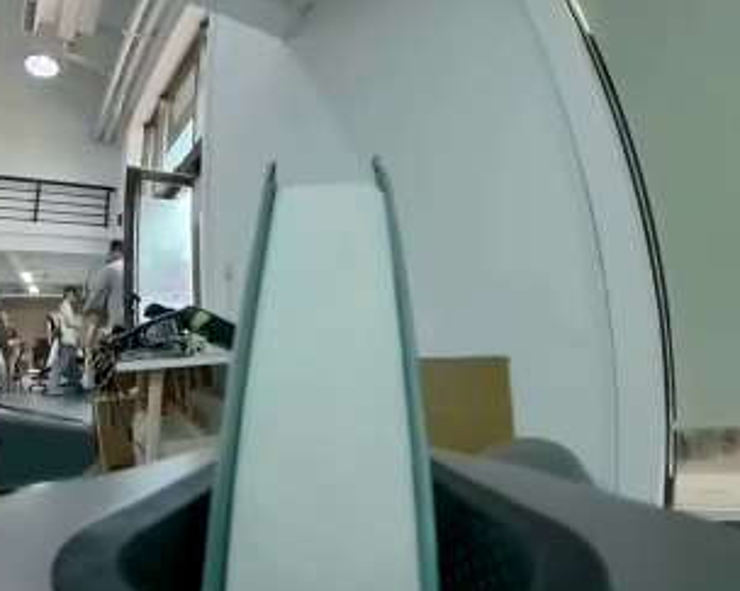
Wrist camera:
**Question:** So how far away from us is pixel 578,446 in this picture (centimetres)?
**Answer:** 83.2 centimetres

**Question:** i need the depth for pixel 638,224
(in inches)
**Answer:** 29.5 inches

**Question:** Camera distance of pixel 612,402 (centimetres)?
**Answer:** 78.5 centimetres

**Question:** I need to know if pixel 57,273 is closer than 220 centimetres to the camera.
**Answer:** no

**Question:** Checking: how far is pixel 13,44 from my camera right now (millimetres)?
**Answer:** 3476 millimetres

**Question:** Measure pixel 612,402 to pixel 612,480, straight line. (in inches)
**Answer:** 7.6 inches

